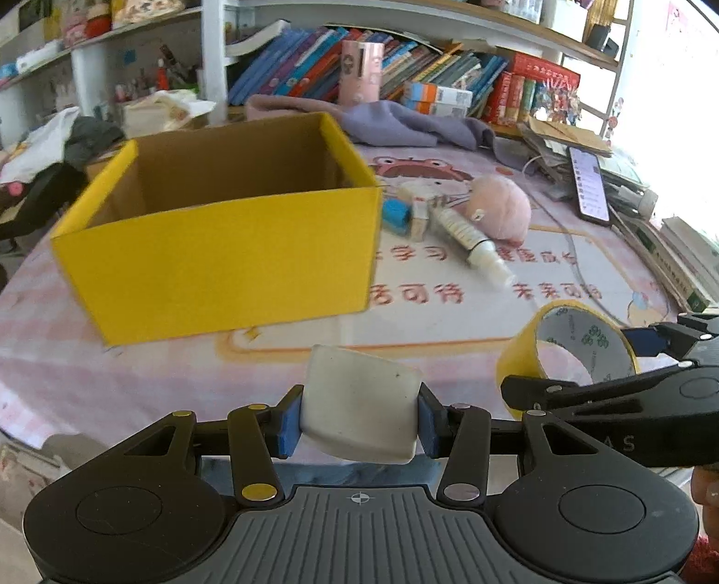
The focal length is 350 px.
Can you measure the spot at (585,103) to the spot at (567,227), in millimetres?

Measured in 3D, the distance from the spot at (585,103) to the spot at (567,227) is 568 millimetres.

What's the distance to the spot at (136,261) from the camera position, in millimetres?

The scene depth at the spot at (136,261) is 199 millimetres.

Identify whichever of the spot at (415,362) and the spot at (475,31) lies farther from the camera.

Of the spot at (415,362) and the spot at (475,31), the more remote from the camera is the spot at (475,31).

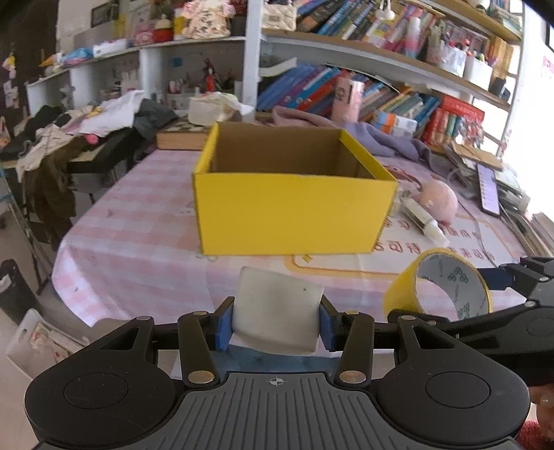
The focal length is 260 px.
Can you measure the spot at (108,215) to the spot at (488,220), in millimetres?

Measured in 3D, the distance from the spot at (108,215) to the spot at (488,220) is 831 millimetres.

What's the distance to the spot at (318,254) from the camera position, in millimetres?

The scene depth at the spot at (318,254) is 342 millimetres.

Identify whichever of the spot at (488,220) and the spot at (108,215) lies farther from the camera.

Of the spot at (488,220) and the spot at (108,215), the more remote from the camera is the spot at (488,220).

